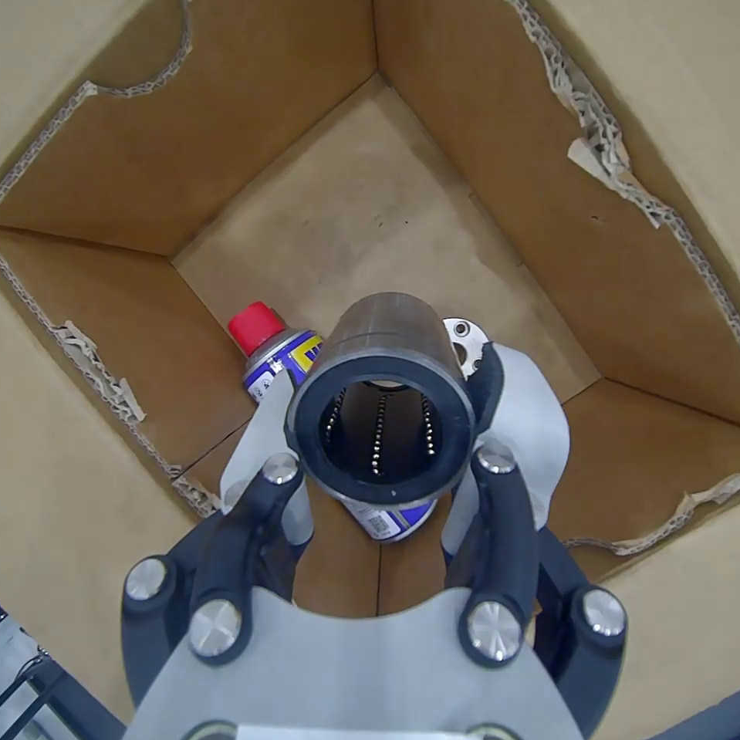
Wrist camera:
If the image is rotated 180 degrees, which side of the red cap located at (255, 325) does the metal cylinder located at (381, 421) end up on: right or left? left
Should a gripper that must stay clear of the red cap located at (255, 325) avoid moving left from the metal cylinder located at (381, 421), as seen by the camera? yes
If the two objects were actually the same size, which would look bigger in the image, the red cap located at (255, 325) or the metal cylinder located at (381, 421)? the metal cylinder
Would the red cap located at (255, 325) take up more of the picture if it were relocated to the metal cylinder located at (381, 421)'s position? yes
